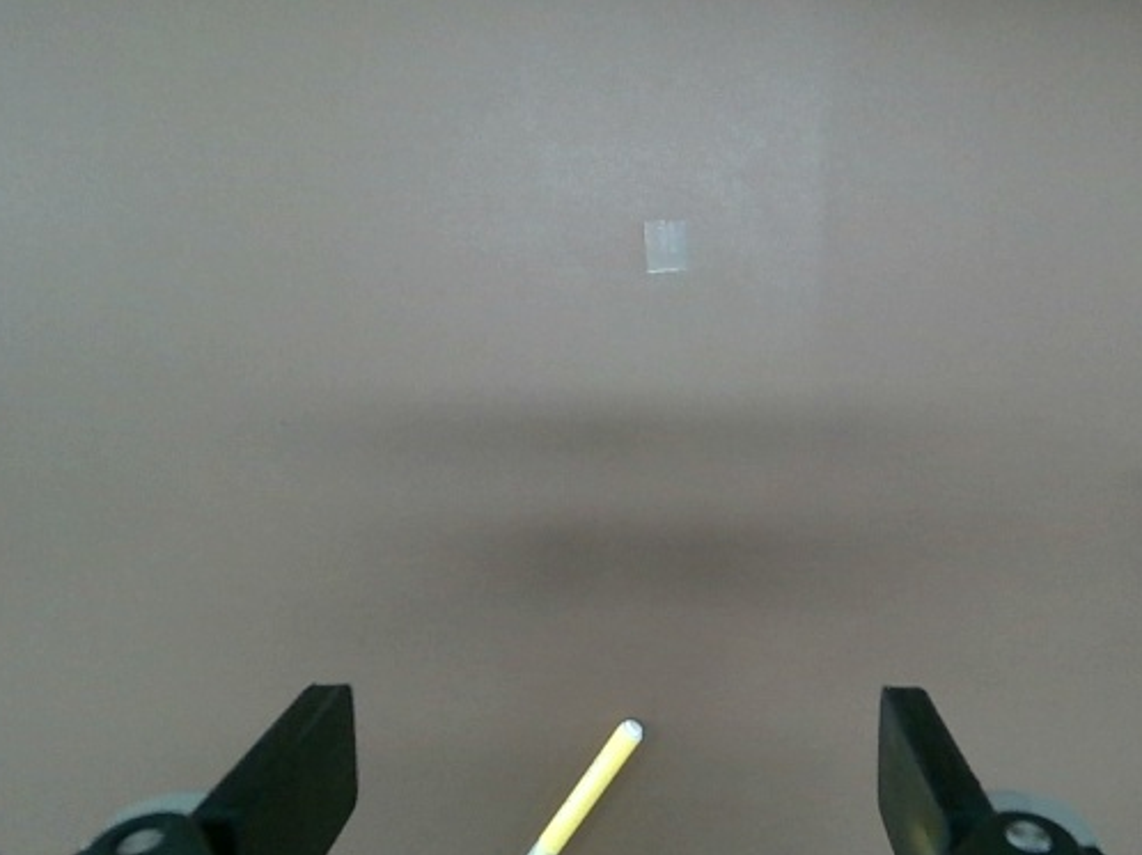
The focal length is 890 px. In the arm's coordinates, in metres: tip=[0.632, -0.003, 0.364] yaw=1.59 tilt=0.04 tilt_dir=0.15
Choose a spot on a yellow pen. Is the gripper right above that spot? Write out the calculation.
Yellow pen: at (579, 808)
Where the gripper would land: (654, 392)
Offset right in the image ≈ -0.051 m
Offset up in the image ≈ -0.258 m
Image right, in the arm's axes = (cos(yaw), sin(yaw)) = (cos(1.59), sin(1.59)) = (-0.019, 1.000)
Image up, in the arm's axes = (-sin(yaw), cos(yaw)) = (-1.000, -0.019)
Move = offset right × image right + offset up × image up = -0.051 × (-0.019, 1.000) + (-0.258) × (-1.000, -0.019) = (0.259, -0.046) m
Target = tip + move = (0.632, -0.003) + (0.259, -0.046) = (0.891, -0.049) m
Distance to move = √(0.259² + (-0.046)²) = 0.263 m
Lined up (within 0.02 m)? 0.263 ≥ 0.02, so no
